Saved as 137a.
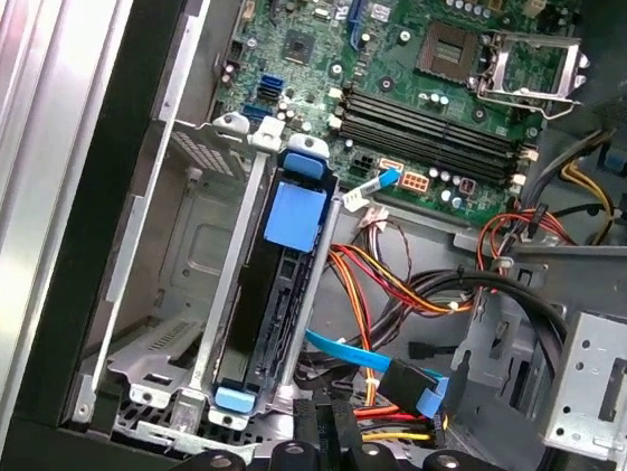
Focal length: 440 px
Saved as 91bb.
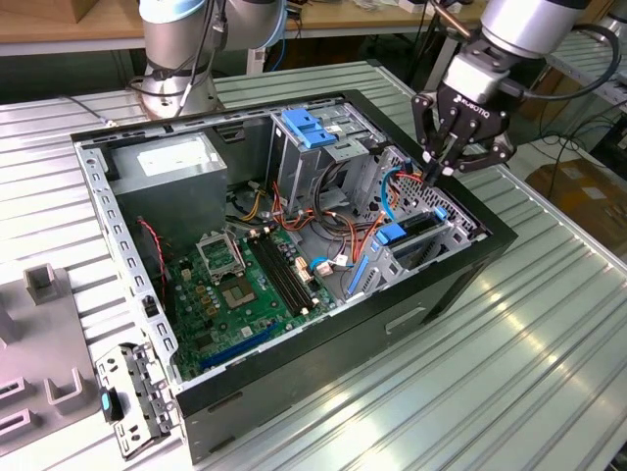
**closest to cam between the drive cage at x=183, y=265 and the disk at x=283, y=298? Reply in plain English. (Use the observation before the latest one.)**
The disk is the nearer one.

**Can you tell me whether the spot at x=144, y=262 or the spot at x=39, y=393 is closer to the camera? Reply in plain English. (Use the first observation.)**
The spot at x=39, y=393 is in front.

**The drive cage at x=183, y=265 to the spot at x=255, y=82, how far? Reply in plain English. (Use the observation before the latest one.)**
Close to 15.0 cm.

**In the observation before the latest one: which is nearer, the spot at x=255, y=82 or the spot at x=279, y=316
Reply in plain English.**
It's the spot at x=279, y=316.

